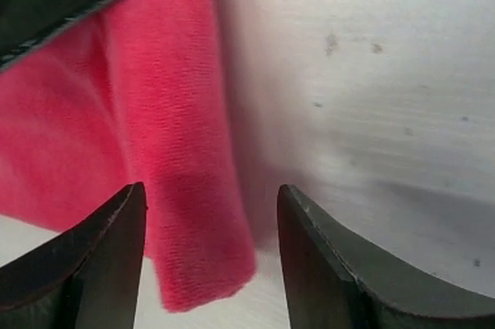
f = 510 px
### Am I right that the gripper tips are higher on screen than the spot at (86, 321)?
Yes.

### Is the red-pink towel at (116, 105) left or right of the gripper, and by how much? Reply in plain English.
About 34 mm left, I think.

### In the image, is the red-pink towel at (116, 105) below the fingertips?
No.

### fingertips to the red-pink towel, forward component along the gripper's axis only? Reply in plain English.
43 mm.

